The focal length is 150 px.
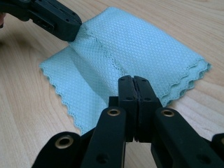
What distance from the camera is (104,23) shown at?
16.7 centimetres

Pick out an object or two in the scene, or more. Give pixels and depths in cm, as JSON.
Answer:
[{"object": "cloth", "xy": [139, 42], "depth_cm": 15.2}]

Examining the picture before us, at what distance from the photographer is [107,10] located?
0.583ft

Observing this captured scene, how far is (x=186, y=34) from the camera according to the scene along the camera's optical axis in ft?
0.56

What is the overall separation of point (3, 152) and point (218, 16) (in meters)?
0.27

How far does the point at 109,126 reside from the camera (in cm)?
6.2

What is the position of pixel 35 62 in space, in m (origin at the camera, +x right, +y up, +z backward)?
(-0.091, 0.026, -0.187)

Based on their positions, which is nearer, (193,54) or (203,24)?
(193,54)

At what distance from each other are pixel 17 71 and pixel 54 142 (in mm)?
159

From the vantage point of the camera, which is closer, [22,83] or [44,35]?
[22,83]

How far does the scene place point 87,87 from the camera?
0.14 meters

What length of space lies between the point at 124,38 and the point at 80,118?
91 mm

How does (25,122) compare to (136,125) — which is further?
(25,122)

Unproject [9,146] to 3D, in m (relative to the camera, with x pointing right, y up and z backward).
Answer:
(-0.087, -0.053, -0.132)

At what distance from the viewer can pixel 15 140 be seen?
0.13 meters

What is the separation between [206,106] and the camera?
0.396ft

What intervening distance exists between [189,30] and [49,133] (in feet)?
0.60

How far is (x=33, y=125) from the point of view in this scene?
140 millimetres
